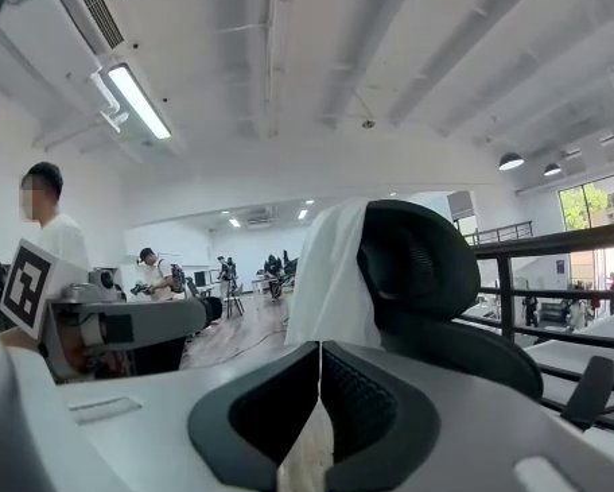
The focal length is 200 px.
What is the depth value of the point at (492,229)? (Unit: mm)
4292 mm.
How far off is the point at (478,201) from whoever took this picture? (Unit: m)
4.251 m.
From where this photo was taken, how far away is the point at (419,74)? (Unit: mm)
2439 mm.
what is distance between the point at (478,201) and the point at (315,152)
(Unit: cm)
441.9 cm.
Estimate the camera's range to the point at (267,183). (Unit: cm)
350.3 cm.
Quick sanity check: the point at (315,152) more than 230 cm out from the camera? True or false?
True.
